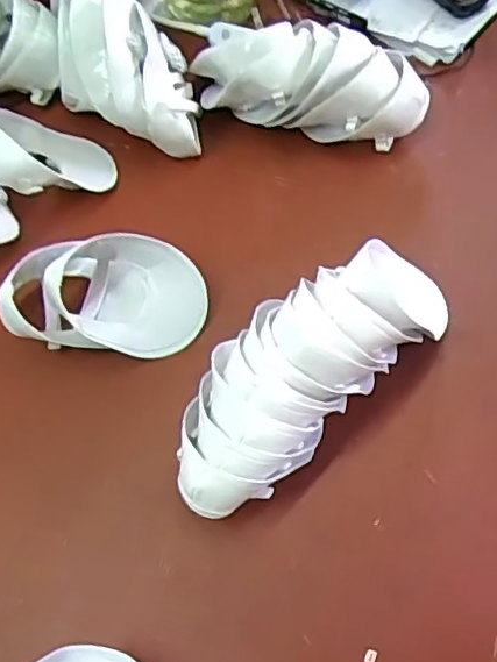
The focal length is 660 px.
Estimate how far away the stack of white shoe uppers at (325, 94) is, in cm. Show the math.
Endpoints: (198, 53), (426, 115)
Physical span ~ 28.3 cm
Apparent span = sqrt((426 - 198)**2 + (115 - 53)**2) = 236 px
Distance from the camera = focal length * physical span / apparent span = 660 * 28.3 / 236 = 79.1 cm
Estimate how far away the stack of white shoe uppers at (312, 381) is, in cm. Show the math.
Endpoints: (180, 494), (420, 270)
Physical span ~ 31.9 cm
Apparent span = sqrt((420 - 180)**2 + (494 - 270)**2) = 328 px
Distance from the camera = focal length * physical span / apparent span = 660 * 31.9 / 328 = 64.2 cm
